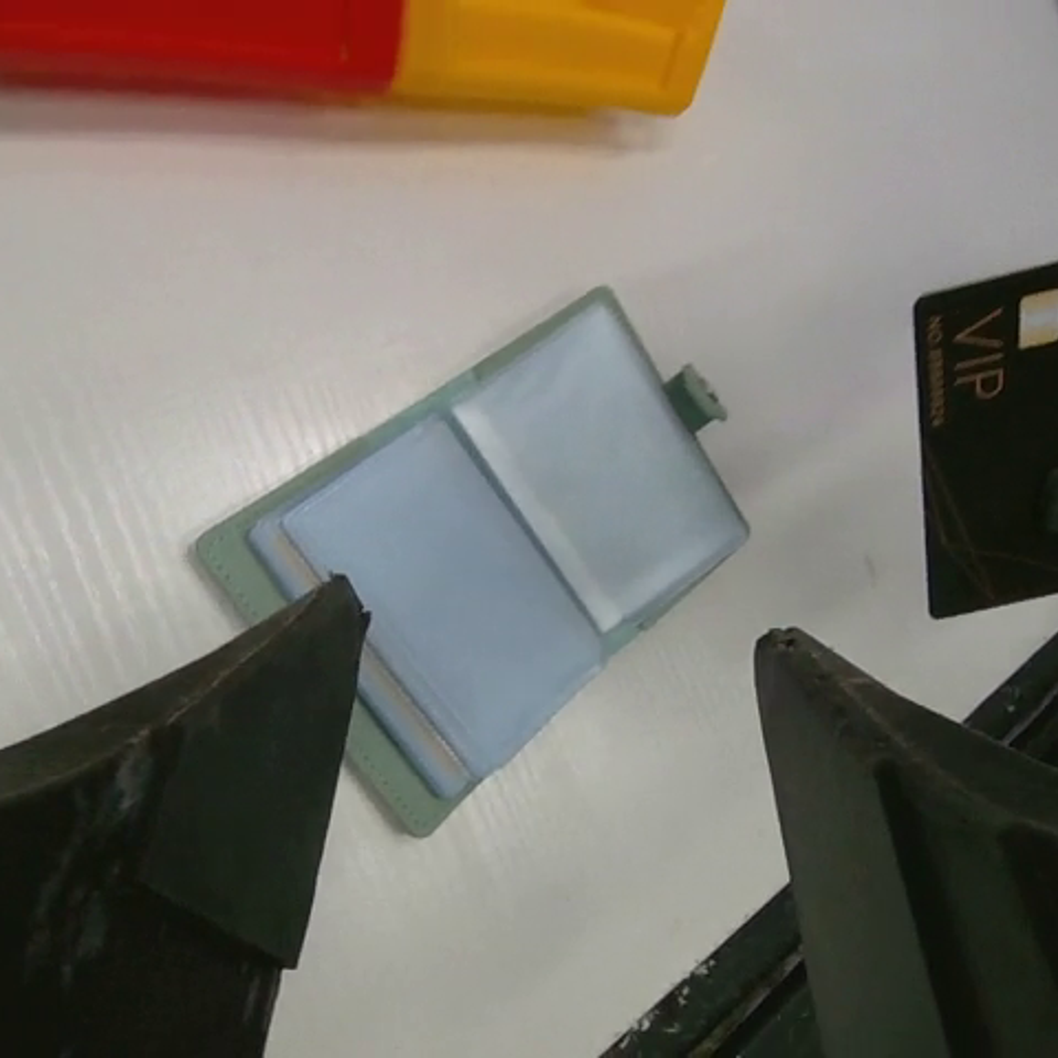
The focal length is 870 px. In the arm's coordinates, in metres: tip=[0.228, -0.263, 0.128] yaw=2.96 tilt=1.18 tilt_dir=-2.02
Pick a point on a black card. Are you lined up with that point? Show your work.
Black card: at (1043, 358)
Spot straight below the gripper: (346, 685)
Error right in the image ≈ 0.093 m
Error up in the image ≈ 0.061 m
Image right, in the arm's axes = (cos(yaw), sin(yaw)) = (cos(2.96), sin(2.96)) = (-0.984, 0.181)
Image up, in the arm's axes = (-sin(yaw), cos(yaw)) = (-0.181, -0.984)
Move = error right · image right + error up · image up = 0.093 · (-0.984, 0.181) + 0.061 · (-0.181, -0.984) = (-0.103, -0.043) m
Goal = tip + move = (0.228, -0.263) + (-0.103, -0.043) = (0.125, -0.306) m
Distance to move = √((-0.103)² + (-0.043)²) = 0.112 m
Lined up (within 0.02 m)? 0.112 ≥ 0.02, so no
